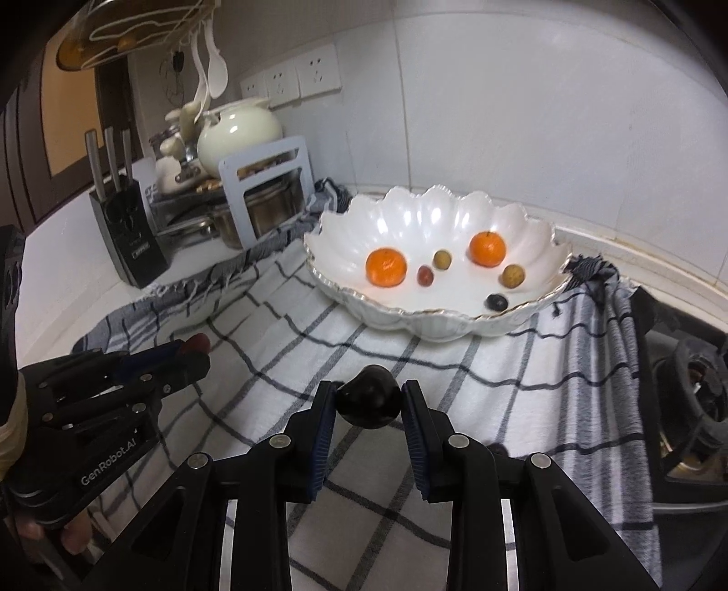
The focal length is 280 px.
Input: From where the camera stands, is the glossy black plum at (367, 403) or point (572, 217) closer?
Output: the glossy black plum at (367, 403)
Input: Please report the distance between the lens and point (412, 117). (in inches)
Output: around 13.5 inches
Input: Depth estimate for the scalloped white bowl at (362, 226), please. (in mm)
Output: around 360 millimetres
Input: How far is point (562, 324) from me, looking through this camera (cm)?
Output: around 24.0 centimetres
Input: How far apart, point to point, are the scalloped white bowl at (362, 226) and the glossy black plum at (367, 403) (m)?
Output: around 0.292 metres
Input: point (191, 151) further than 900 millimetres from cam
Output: no
